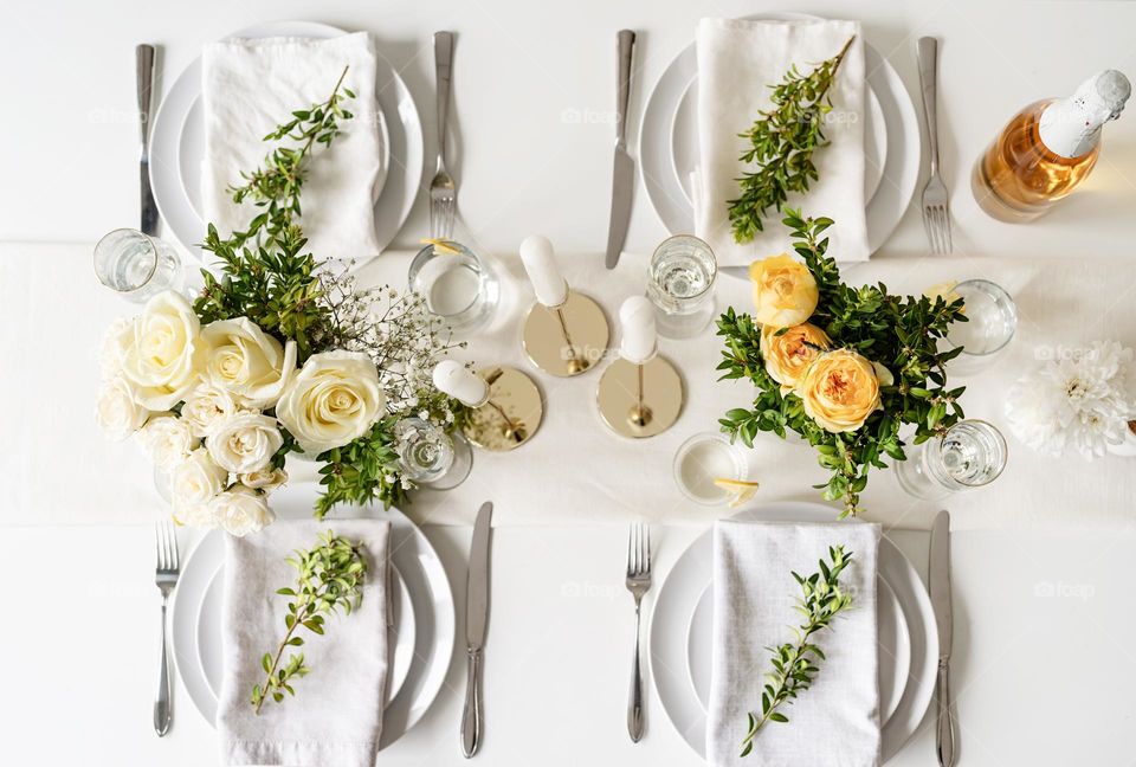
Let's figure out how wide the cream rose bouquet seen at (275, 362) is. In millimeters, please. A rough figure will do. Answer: Around 239 millimetres.
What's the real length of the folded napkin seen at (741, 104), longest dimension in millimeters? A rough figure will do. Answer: Around 222 millimetres.
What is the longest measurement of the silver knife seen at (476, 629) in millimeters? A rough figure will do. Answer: Around 242 millimetres.
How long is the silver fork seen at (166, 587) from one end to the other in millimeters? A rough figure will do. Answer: Around 206 millimetres.
